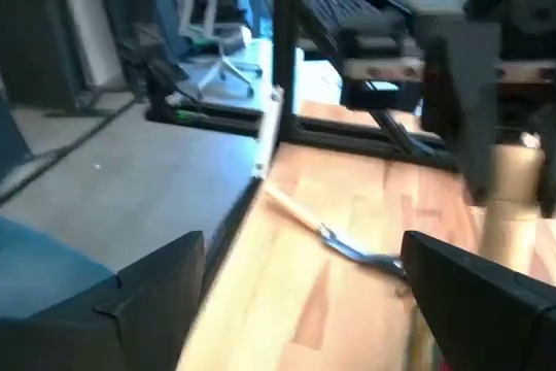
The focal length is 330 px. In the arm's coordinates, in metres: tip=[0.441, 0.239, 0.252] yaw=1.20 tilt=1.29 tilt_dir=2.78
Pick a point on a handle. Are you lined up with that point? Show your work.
Handle: at (513, 201)
Spot straight below the gripper: below the image
Offset right in the image: about 0.083 m
Offset up in the image: about 0.026 m
Image right, in the arm's axes = (cos(yaw), sin(yaw)) = (cos(1.20), sin(1.20)) = (0.362, 0.932)
Image up, in the arm's axes = (-sin(yaw), cos(yaw)) = (-0.932, 0.362)
Move = offset right * image right + offset up * image up = 0.083 * (0.362, 0.932) + 0.026 * (-0.932, 0.362) = (0.006, 0.087) m
Goal = tip + move = (0.441, 0.239) + (0.006, 0.087) = (0.447, 0.326) m
Distance to move = sqrt(0.006^2 + 0.087^2) = 0.087 m
Lined up (within 0.02 m)? 0.087 >= 0.02, so no
